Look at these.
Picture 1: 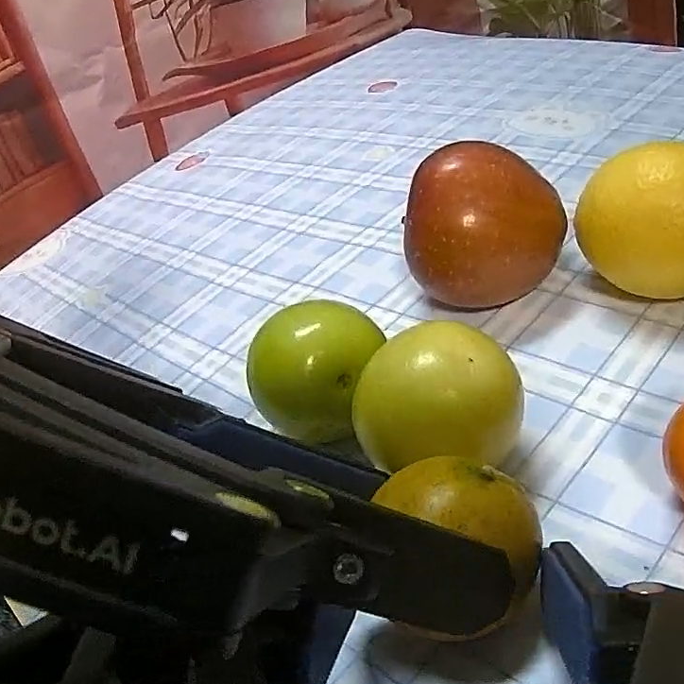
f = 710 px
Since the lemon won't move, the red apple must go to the right in the image to meet it.
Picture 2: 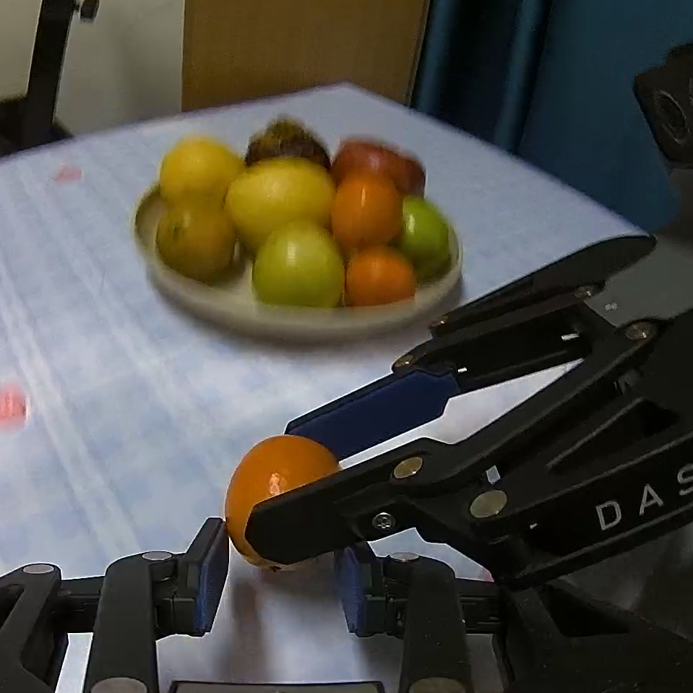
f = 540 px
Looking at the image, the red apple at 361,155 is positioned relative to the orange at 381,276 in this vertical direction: up.
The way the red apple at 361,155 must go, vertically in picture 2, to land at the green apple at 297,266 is down.
